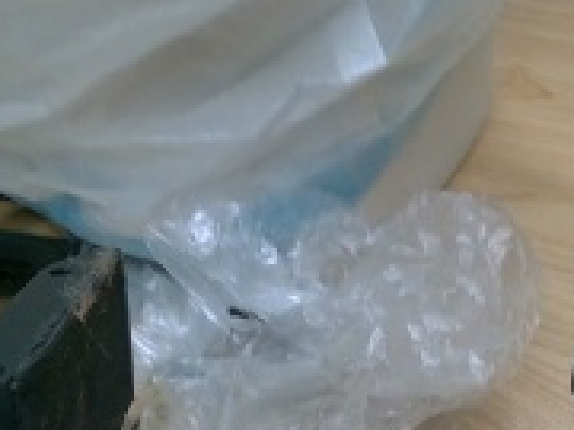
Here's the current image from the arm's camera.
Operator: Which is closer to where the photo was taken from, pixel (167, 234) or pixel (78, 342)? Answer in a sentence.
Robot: That's pixel (78, 342).
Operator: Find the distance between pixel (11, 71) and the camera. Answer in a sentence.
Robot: I'd estimate 167 mm.
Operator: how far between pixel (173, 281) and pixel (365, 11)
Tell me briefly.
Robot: Just about 84 mm.
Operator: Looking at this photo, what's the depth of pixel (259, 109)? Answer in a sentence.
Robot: It's about 170 mm away.
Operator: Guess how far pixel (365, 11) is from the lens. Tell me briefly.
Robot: Roughly 162 mm.
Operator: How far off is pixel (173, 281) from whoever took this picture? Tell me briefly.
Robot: 187 mm from the camera.
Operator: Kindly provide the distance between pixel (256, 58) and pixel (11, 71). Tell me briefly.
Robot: Just about 58 mm.
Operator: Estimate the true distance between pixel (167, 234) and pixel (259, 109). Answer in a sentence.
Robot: They're about 41 mm apart.
